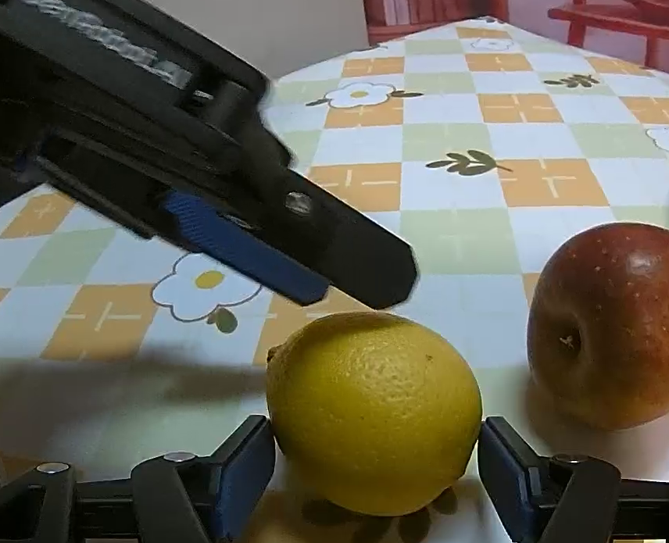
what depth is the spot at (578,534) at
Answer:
Around 0.069 metres.
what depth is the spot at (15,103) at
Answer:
Around 0.117 metres.
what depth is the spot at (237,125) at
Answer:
Around 0.104 metres.
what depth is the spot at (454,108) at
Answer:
Around 0.405 metres.
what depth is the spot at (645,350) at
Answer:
Around 0.139 metres.
